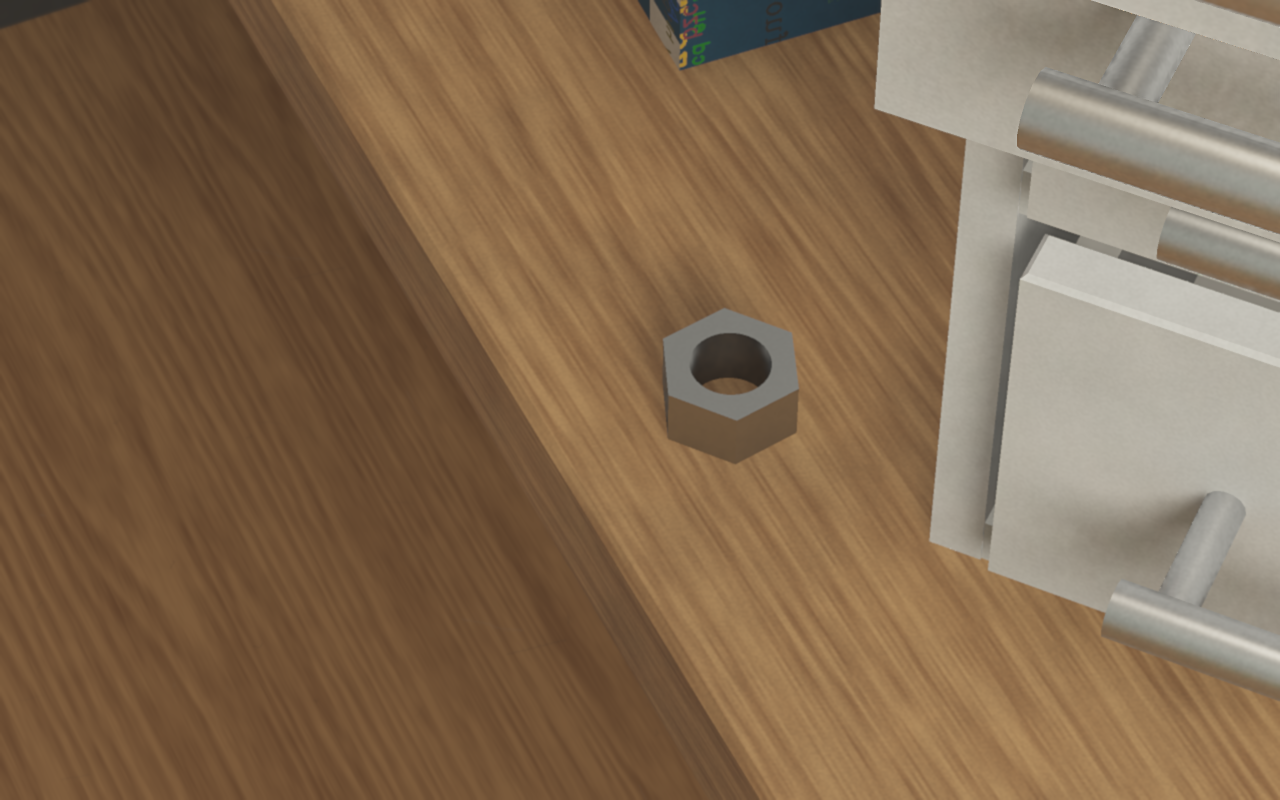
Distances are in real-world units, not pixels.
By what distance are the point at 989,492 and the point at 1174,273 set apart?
0.059m

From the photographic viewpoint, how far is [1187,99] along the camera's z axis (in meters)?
0.543

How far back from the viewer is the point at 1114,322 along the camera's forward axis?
70.0cm

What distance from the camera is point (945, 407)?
2.474 ft

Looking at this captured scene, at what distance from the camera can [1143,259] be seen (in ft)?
2.461

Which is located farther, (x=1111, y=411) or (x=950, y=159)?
(x=950, y=159)

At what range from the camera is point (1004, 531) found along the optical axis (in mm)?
754

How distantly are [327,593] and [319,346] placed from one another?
0.128m

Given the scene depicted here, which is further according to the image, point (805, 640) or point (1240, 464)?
point (805, 640)

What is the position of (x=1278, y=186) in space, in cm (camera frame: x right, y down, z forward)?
(7.9, -2.6, 49.9)

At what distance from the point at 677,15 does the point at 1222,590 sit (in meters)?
0.194

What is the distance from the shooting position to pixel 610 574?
789mm

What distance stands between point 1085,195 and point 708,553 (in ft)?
0.444

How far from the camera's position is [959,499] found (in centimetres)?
77.2

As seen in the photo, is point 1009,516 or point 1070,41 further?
point 1009,516

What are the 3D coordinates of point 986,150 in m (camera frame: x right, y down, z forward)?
(0.060, -0.043, 0.701)

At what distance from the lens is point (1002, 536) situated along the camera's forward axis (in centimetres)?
75.5

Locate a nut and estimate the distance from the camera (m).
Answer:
(730, 357), 0.807 m
